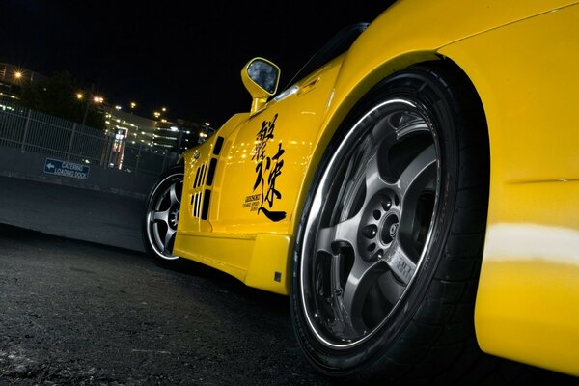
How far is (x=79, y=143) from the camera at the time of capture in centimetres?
2122

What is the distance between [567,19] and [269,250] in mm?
1428

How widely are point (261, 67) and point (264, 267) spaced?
193cm

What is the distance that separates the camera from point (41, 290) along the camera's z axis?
2.35 m

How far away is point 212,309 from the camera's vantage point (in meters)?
2.65

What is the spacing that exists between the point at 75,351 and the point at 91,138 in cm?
2177

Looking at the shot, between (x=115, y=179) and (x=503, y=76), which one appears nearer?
(x=503, y=76)

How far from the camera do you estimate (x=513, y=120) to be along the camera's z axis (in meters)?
1.14

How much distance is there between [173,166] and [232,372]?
121 inches

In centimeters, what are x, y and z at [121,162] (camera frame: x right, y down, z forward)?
(-776, -140, 2303)

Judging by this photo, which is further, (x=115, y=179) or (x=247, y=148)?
(x=115, y=179)

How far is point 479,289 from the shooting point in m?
1.10

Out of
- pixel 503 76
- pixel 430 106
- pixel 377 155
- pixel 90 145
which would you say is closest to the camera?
pixel 503 76

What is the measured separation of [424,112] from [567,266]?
2.16ft

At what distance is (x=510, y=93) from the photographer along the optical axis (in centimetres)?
116

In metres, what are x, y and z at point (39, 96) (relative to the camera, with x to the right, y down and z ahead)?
(-27.98, -10.84, 55.84)

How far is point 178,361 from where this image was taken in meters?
1.67

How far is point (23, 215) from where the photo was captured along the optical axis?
19.3 ft

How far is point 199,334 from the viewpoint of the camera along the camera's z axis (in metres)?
2.06

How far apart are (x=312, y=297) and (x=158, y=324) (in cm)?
71

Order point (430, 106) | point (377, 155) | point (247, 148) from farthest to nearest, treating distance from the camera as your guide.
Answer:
point (247, 148) → point (377, 155) → point (430, 106)

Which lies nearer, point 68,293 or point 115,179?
point 68,293

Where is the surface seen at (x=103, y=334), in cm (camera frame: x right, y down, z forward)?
(-68, 52, 183)
